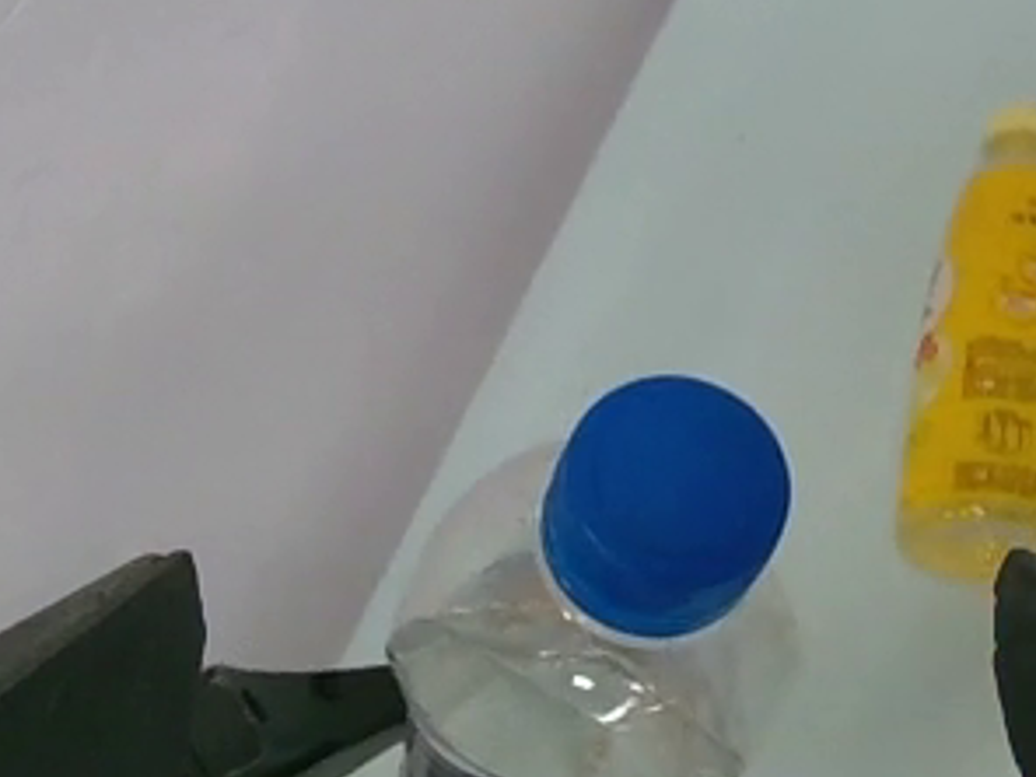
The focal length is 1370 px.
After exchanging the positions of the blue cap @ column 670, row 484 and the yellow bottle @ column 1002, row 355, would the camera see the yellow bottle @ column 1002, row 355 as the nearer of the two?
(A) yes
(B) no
A

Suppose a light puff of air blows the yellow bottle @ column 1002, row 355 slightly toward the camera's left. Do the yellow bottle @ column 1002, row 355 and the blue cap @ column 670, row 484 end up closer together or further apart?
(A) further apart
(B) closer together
B

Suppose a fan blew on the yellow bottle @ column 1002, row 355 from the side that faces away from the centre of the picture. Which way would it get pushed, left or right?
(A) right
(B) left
B

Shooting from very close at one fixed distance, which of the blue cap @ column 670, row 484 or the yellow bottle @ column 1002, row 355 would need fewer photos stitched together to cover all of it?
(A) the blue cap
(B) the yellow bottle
A

